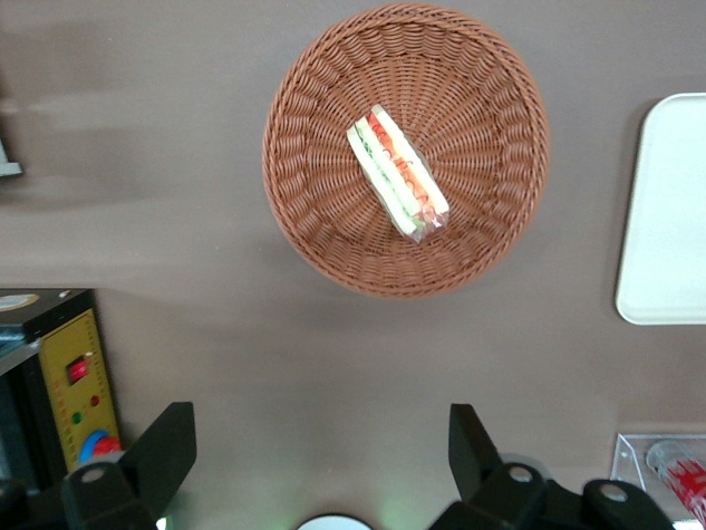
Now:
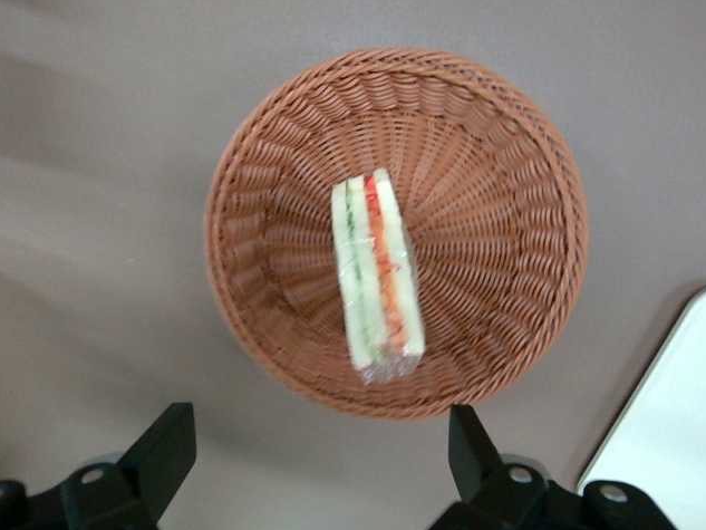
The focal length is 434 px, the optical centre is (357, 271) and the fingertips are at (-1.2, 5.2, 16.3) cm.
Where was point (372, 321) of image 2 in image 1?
[406, 202]
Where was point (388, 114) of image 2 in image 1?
[367, 66]
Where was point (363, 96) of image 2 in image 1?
[345, 59]
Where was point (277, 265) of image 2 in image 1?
[324, 208]
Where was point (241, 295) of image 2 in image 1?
[308, 235]
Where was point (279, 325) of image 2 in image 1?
[342, 251]
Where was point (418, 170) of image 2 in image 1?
[402, 97]
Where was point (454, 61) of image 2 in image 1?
[399, 8]
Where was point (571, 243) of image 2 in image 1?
[530, 104]
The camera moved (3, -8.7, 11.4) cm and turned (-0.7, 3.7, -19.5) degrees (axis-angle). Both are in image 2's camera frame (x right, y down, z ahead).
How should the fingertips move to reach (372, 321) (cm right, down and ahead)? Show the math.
Same point in image 1: (406, 202)
Lens distortion: small
Without the rotation = (406, 202) rotated by (0.7, -3.7, 19.5) degrees = (399, 213)
Parallax in y = 213 - 321 = -108 px
Pixels from centre = 213 - 271 = -58 px
Depth = (focal length × move down - pixels from centre × move ahead) / parallax = (434 × (-8.7) - (-58) × 11.4) / (-108) = (-3775.8 - (-661.2)) / (-108) = -3114.6 / (-108) = 28.8 cm
Right of the camera = (x - centre x) × depth / focal length = (372 - 357) × 28.8 / 434 = 1.0 cm
Down from the camera = (y - centre y) × depth / focal length = (321 - 271) × 28.8 / 434 = 3.3 cm
From the fingertips = (right, down, depth) - fingertips = (1.0, 3.3, 28.8) - (-1.2, 5.2, 16.3) = (2.2, -1.9, 12.5) cm
Between the fingers? no
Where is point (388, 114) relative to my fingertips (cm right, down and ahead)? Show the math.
Same point in image 1: (367, 66)
Lens distortion: small
Without the rotation = (367, 66) rotated by (0.7, -3.7, 19.5) degrees = (408, 71)
Parallax in y = 71 - 114 = -43 px
Pixels from centre = 71 - 271 = -200 px
Depth = (focal length × move down - pixels from centre × move ahead) / parallax = (434 × (-8.7) - (-200) × 11.4) / (-43) = (-3775.8 - (-2280)) / (-43) = -1495.8 / (-43) = 34.8 cm
Right of the camera = (x - centre x) × depth / focal length = (388 - 357) × 34.8 / 434 = 2.5 cm
Down from the camera = (y - centre y) × depth / focal length = (114 - 271) × 34.8 / 434 = -12.6 cm
From the fingertips = (right, down, depth) - fingertips = (2.5, -12.6, 34.8) - (-1.2, 5.2, 16.3) = (3.7, -17.8, 18.5) cm
Between the fingers? no
